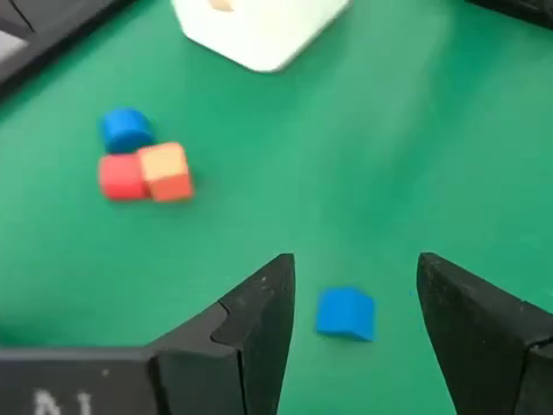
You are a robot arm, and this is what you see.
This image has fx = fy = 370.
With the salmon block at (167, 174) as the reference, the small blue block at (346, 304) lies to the right in the picture.
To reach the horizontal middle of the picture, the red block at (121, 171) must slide right.
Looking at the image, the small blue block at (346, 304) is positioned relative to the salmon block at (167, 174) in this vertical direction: down.
